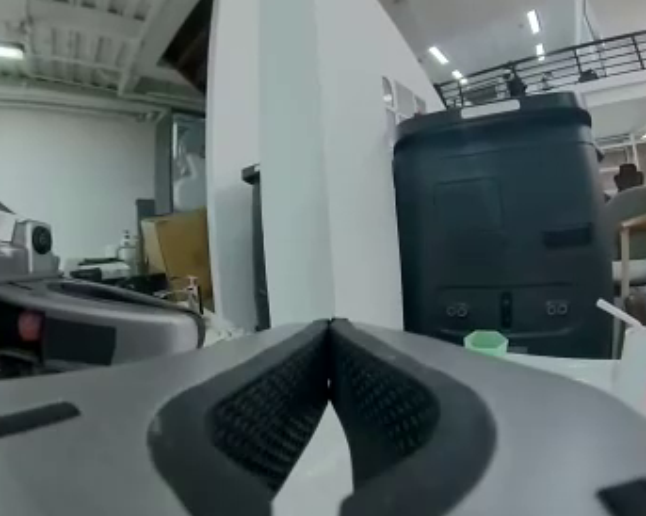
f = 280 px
Question: Which is at less depth: the cup at <488, 343> or the spot at pixel <191, 176>? Use a full sentence.
Answer: Checking the cup at <488, 343> against the spot at pixel <191, 176>, the one with less depth is the cup at <488, 343>.

Question: Can you estimate how far the cup at <488, 343> is from the spot at pixel <179, 253>? A rough figure will do. Use a full sentence.
Answer: A string stretched from the spot at pixel <179, 253> to the cup at <488, 343> would measure 54 in.

Question: So how far away from us is the spot at pixel <247, 19> in this picture? A rough figure will do. Use a full sentence.
Answer: The distance between the lens and the spot at pixel <247, 19> is 47 in.

Question: Tell me the distance from the viewpoint to the spot at pixel <179, 253>. A rough figure will do. Use a full sentence.
Answer: From the viewpoint of this photo, the spot at pixel <179, 253> is 54 in away.

Question: If you measured straight from the spot at pixel <247, 19> to the spot at pixel <597, 187> with a ruler, what would you get? A rough figure will do. Use a full sentence.
Answer: The spot at pixel <247, 19> and the spot at pixel <597, 187> sit about 69 in from each other.

Question: So how far away from us is the spot at pixel <518, 345> in this picture? A rough figure will do. Use a full sentence.
Answer: The spot at pixel <518, 345> appears at a camera distance of 24 in.

Question: Check whether the spot at pixel <597, 187> lies at a greater depth than the spot at pixel <130, 80>. Reply YES or NO.
Answer: NO

